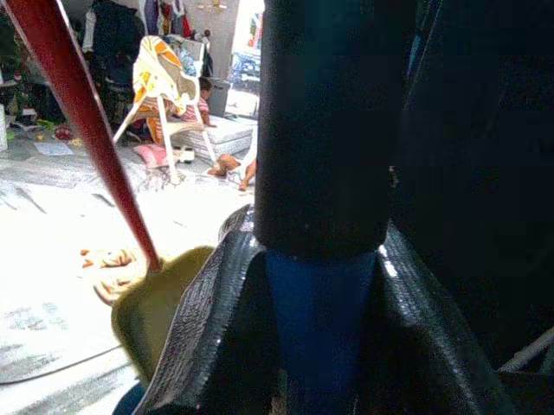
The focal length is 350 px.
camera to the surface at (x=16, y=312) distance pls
1.065 metres

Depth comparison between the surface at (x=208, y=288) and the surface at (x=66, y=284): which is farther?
the surface at (x=66, y=284)

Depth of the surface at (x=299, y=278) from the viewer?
0.061 metres

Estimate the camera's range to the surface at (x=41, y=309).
1.094 metres

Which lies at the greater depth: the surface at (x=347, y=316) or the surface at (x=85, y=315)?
the surface at (x=85, y=315)

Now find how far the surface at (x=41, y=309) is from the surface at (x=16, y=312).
0.062 metres

